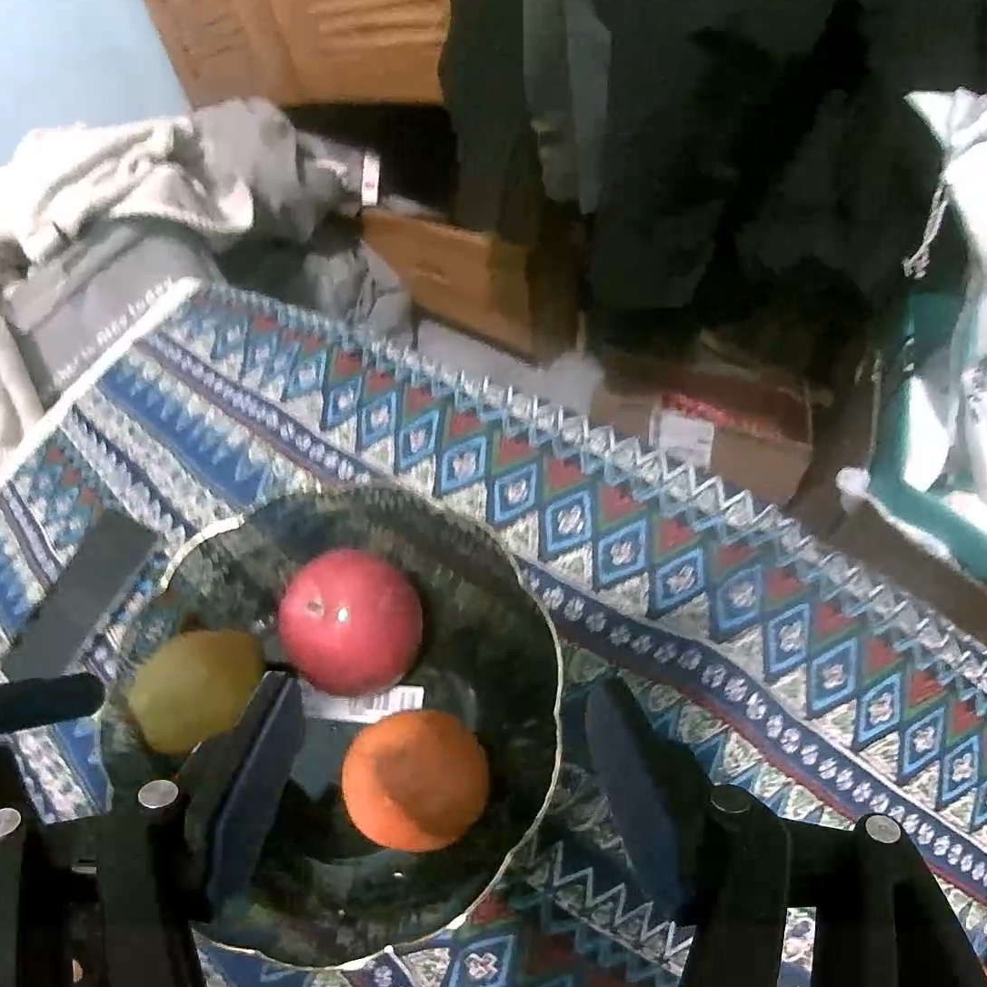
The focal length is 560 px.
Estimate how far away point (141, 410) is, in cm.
42.0
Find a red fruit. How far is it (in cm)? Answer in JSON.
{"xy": [351, 620], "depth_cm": 25.2}
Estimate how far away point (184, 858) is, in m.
0.06
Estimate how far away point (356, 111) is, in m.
0.72
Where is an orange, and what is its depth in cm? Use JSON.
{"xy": [416, 772], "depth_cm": 21.3}
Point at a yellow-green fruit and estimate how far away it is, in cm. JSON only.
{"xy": [189, 694], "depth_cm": 24.8}
